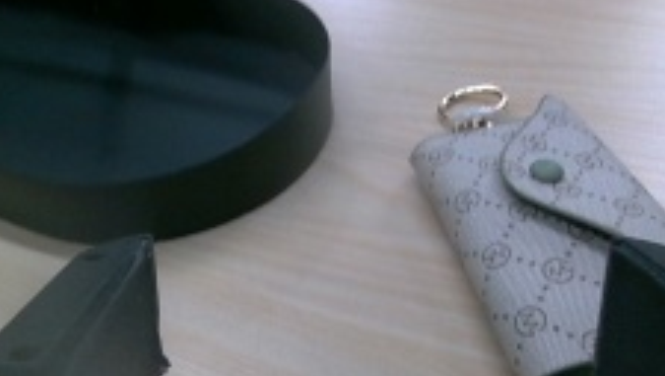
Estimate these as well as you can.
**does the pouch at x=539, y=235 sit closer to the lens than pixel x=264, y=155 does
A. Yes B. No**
A. Yes

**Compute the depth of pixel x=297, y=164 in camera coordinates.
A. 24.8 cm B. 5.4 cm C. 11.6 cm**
A. 24.8 cm

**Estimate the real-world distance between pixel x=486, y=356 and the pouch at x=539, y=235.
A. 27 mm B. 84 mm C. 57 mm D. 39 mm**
D. 39 mm

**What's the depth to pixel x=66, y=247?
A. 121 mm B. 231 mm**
B. 231 mm

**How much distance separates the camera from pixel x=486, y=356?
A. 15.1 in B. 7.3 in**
B. 7.3 in

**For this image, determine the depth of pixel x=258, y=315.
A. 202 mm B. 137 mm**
A. 202 mm

